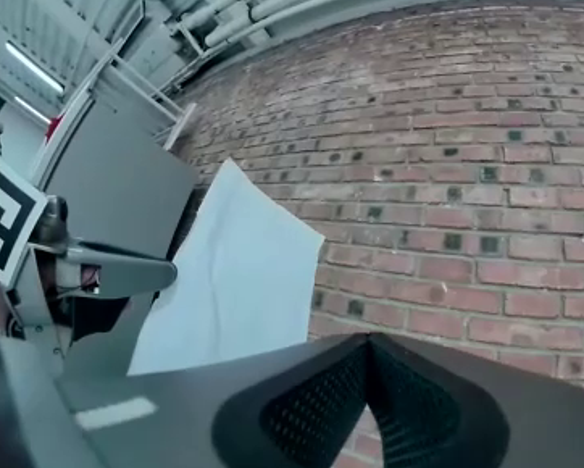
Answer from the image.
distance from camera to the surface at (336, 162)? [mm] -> 704 millimeters
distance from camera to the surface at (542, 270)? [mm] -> 302 millimeters
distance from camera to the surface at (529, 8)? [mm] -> 420 millimeters
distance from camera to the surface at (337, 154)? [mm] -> 712 millimeters
